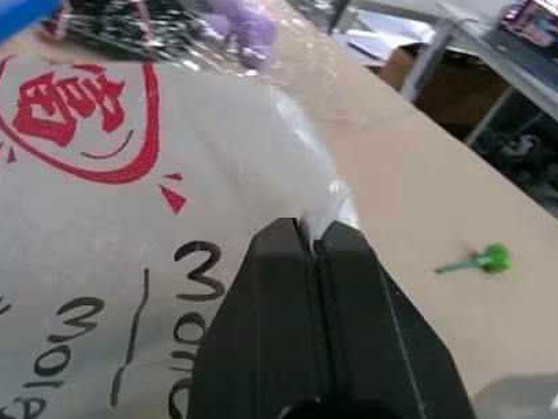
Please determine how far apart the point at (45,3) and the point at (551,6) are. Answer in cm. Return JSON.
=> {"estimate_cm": 134.1}
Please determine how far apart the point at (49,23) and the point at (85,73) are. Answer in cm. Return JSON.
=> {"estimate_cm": 28.0}
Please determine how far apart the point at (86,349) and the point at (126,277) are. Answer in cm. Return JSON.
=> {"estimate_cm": 1.6}
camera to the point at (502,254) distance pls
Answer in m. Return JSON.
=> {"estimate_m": 0.442}
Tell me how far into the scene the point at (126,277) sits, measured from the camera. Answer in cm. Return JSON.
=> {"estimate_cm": 10.3}
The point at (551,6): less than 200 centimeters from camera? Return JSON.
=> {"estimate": true}
